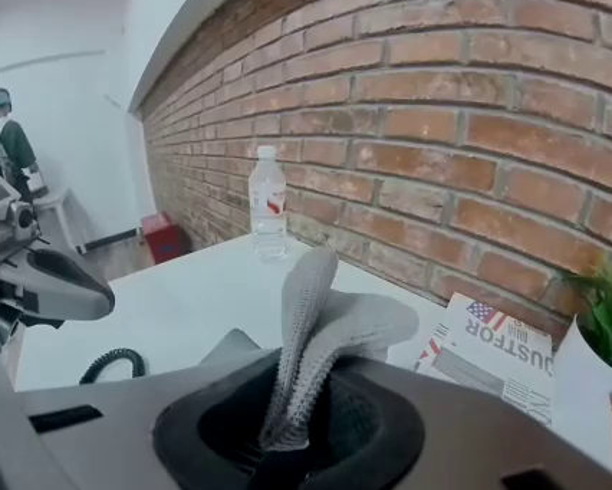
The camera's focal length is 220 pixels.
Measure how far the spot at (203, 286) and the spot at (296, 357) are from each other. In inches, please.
13.2
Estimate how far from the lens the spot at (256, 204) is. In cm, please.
38.5
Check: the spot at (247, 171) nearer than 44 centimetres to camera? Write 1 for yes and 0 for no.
0
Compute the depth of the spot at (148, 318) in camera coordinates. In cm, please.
28.2
